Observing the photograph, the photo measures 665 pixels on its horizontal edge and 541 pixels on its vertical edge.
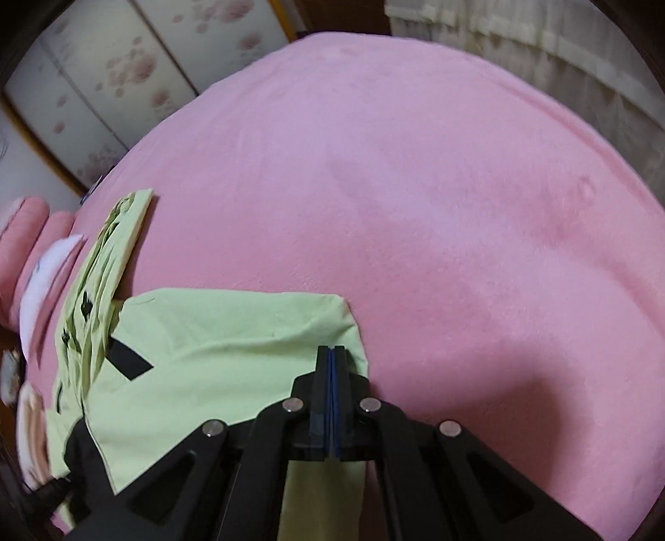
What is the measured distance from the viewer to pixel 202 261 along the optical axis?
0.197m

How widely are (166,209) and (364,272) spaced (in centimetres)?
28.6

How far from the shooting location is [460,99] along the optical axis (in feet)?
0.686

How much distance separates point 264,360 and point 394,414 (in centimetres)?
7.9

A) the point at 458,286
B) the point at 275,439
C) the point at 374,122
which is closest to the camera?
the point at 275,439

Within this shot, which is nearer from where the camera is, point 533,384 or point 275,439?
point 275,439

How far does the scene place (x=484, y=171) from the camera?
0.155m

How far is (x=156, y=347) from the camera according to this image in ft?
0.500

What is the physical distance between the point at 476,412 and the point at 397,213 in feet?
0.412

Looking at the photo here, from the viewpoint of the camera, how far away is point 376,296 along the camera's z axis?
5.38 inches

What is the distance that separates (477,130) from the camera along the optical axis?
178 mm

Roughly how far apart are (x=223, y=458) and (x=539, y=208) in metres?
0.209

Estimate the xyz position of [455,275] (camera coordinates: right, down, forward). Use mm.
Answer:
(67, 2, 128)

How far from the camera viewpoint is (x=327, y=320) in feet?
0.412

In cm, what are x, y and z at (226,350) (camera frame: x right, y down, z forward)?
(-6.1, 4.5, 13.2)

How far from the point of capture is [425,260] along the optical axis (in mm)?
139

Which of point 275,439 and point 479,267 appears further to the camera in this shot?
point 479,267

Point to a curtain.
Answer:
[541, 51]
